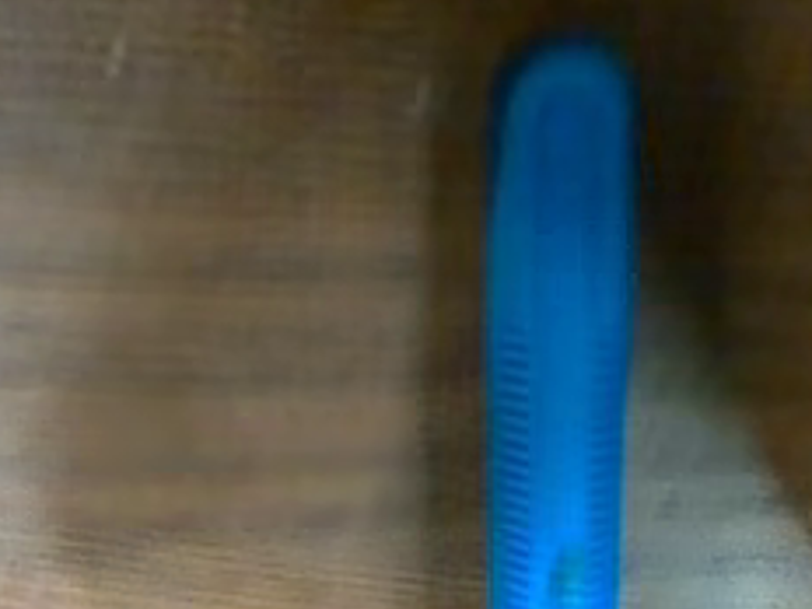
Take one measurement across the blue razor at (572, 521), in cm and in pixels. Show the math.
Actual size ≈ 1.1 cm
Edges: (487, 520), (620, 523)
Size in pixels = √((620 - 487)² + (523 - 520)²) = 133 px
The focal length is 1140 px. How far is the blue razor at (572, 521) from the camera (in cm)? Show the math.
Distance = focal length × actual size / size in pixels = 1140 × 1.1 / 133 = 9.4 cm
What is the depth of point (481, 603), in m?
0.112
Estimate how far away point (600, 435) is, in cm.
8.8
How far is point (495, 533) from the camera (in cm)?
9.5
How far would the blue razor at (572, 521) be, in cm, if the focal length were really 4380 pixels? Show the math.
Distance = focal length × actual size / size in pixels = 4380 × 1.1 / 133 = 36.2 cm
